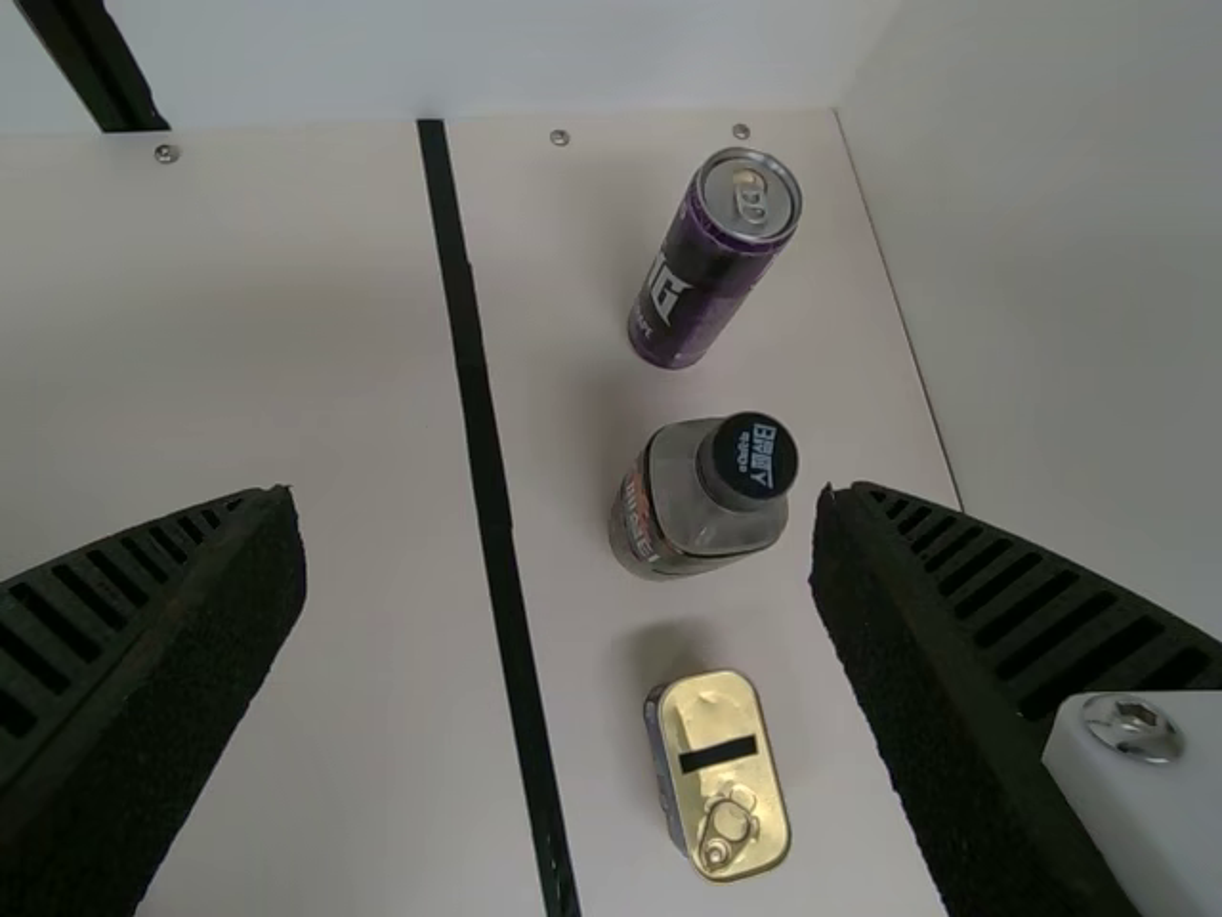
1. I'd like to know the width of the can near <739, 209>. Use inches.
around 2.1 inches
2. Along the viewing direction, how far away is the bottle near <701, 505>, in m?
around 0.328 meters
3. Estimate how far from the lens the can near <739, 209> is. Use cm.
around 36.2 centimeters
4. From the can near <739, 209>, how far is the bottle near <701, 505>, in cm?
around 14.7 centimeters
